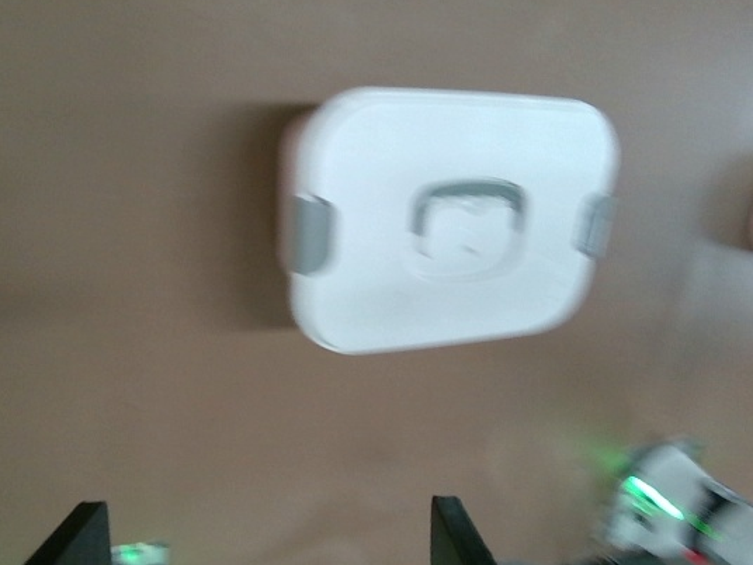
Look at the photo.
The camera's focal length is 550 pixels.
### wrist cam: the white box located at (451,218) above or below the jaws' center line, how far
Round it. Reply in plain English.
It's 11 cm up.

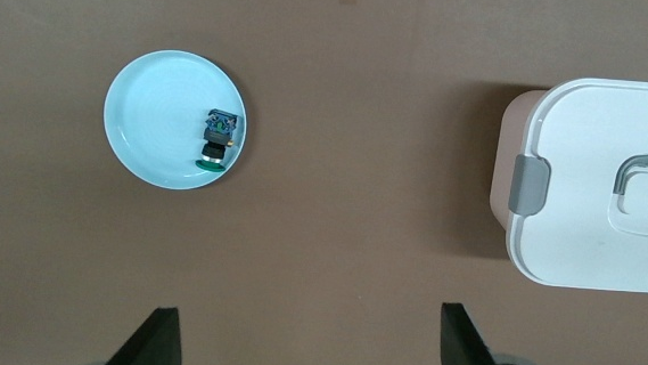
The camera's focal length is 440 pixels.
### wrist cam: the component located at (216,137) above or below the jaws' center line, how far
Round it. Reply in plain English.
It's 4 cm up.

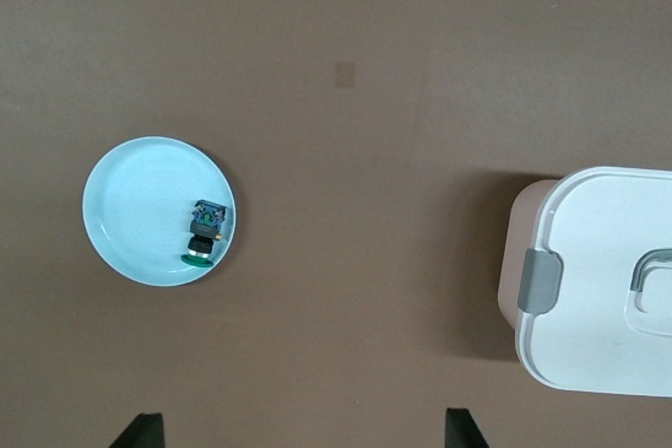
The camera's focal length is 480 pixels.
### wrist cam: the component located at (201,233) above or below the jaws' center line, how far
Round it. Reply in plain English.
It's 3 cm up.

